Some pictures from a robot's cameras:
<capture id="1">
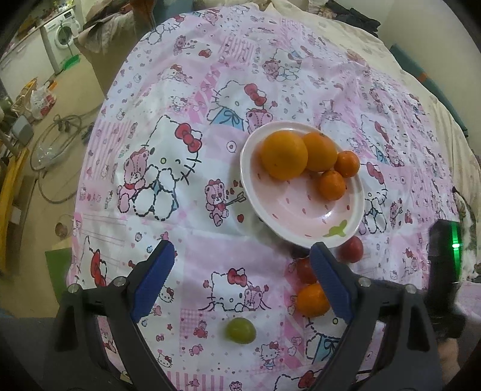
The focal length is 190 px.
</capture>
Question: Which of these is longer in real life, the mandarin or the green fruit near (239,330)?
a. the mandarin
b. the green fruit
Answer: a

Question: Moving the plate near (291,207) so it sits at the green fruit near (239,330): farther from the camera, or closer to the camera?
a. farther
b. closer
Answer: b

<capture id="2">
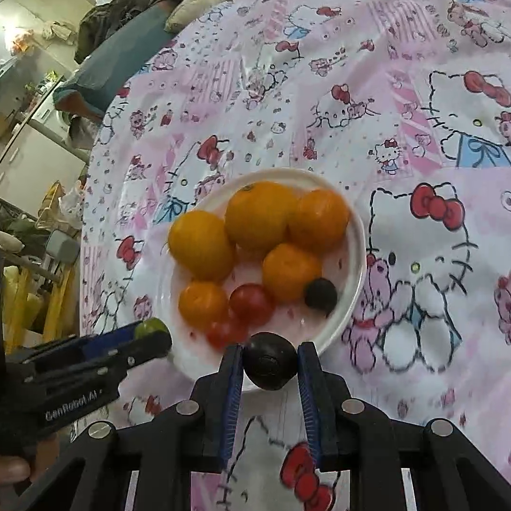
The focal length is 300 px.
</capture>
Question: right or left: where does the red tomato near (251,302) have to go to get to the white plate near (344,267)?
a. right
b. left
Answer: a

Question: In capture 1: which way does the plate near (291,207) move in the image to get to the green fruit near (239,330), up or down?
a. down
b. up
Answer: a

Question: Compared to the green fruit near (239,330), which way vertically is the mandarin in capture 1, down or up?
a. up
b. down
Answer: a

